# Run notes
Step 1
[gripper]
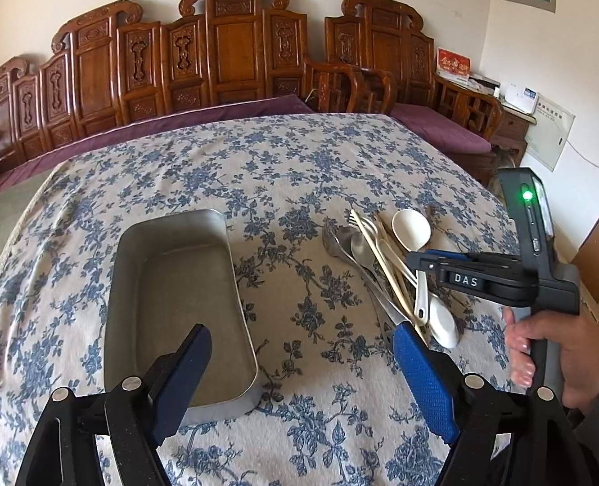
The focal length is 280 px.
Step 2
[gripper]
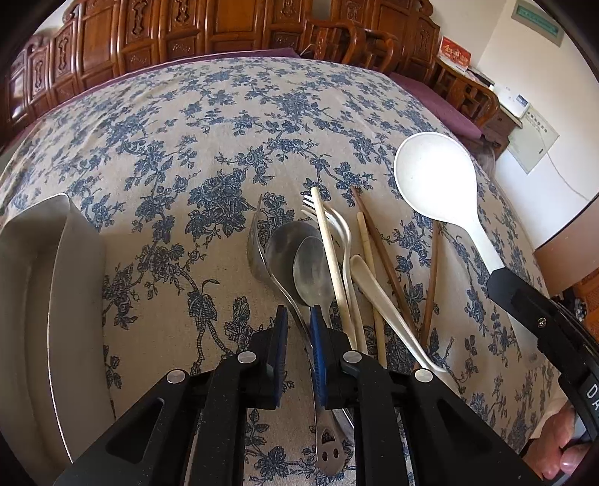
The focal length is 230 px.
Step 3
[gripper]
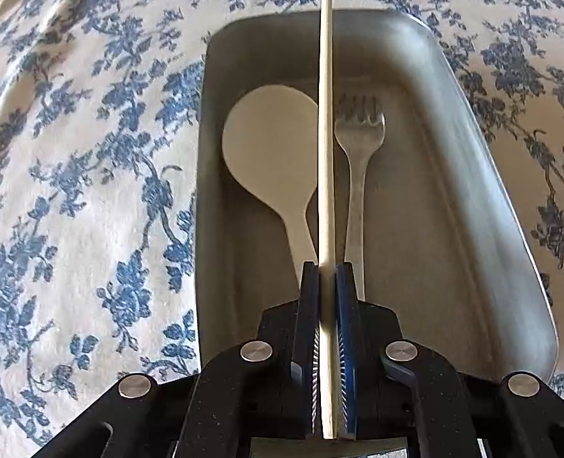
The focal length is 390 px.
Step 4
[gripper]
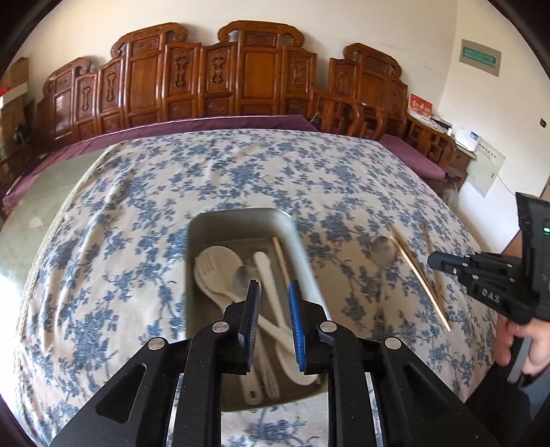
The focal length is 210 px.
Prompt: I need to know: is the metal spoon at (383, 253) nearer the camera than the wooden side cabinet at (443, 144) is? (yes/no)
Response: yes

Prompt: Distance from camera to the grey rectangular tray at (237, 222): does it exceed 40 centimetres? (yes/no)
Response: no

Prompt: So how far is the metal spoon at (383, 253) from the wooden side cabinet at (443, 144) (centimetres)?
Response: 132.5

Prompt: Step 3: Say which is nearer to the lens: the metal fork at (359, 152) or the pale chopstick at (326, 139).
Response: pale chopstick

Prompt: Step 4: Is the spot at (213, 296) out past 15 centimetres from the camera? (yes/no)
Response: yes

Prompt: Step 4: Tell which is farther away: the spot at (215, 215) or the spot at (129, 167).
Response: spot at (129, 167)

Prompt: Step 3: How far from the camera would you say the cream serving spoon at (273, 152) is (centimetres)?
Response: 19.2

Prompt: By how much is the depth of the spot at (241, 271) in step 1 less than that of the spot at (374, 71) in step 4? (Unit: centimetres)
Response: 73.2

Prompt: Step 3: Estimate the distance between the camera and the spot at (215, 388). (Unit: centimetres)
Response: 7.2

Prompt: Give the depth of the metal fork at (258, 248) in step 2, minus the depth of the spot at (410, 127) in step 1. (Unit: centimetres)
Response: -79.5

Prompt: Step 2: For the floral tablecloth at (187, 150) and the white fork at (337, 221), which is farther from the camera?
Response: floral tablecloth

